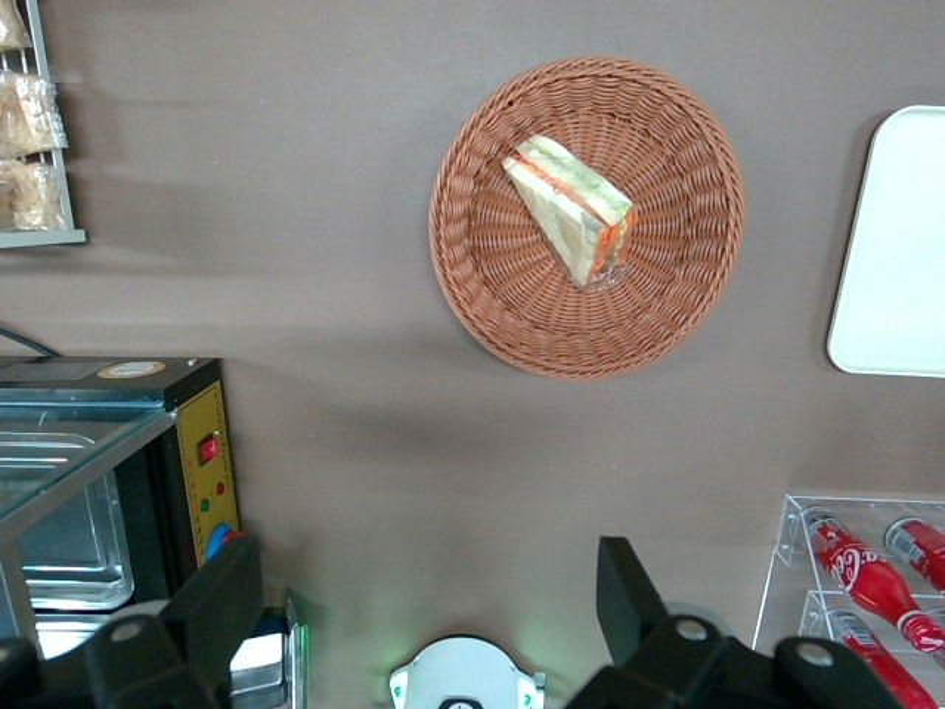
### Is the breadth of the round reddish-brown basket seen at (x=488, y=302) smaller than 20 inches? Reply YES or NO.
YES

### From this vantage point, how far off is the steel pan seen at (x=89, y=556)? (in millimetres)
592

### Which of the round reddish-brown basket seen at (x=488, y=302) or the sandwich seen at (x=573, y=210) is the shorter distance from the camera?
sandwich

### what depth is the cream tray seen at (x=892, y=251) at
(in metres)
0.581

